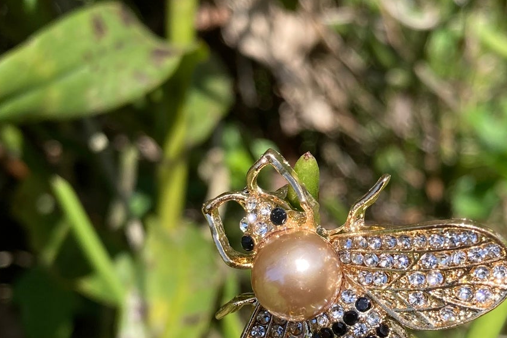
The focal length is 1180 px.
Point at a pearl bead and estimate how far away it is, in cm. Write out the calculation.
Position in the image: (295, 274)
Edges: (272, 234), (318, 313)
Size in the image = √((318 - 272)² + (313 - 234)²) = 91 px
True size ≈ 1.1 cm
Distance = focal length · true size / size in the image = 1180 · 1.1 / 91 = 14.3 cm
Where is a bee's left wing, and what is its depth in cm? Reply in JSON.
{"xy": [428, 271], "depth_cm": 15.6}
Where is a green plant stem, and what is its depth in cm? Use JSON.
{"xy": [487, 331], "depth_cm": 17.2}
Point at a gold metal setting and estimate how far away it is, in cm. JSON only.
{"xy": [357, 310], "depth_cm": 15.3}
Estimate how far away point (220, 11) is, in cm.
28.2
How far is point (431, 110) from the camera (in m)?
0.318
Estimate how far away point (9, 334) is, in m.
0.281
